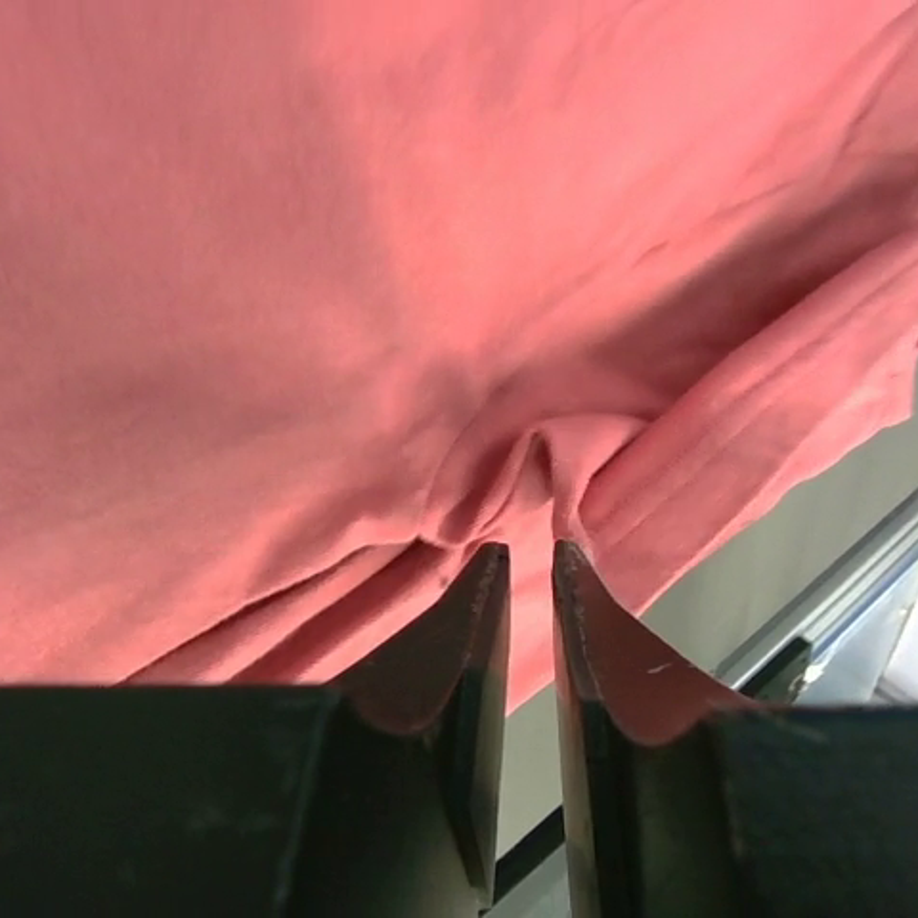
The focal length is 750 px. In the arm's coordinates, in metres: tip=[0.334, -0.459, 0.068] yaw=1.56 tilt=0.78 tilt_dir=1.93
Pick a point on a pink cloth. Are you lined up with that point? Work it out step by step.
Pink cloth: pixel (305, 297)
Where the gripper would land, going straight down: (424, 477)
Error right in the image ~ -0.021 m
Error up in the image ~ 0.050 m
Image right, in the arm's axes = (cos(yaw), sin(yaw)) = (cos(1.56), sin(1.56)) = (0.011, 1.000)
Image up, in the arm's axes = (-sin(yaw), cos(yaw)) = (-1.000, 0.011)
Move = error right * image right + error up * image up = -0.021 * (0.011, 1.000) + 0.050 * (-1.000, 0.011) = (-0.050, -0.020) m
New position = tip + move = (0.334, -0.459) + (-0.050, -0.020) = (0.284, -0.479) m
Distance to move = sqrt((-0.050)**2 + (-0.020)**2) = 0.054 m
Lined up (within 0.02 m)? 0.054 >= 0.02, so no
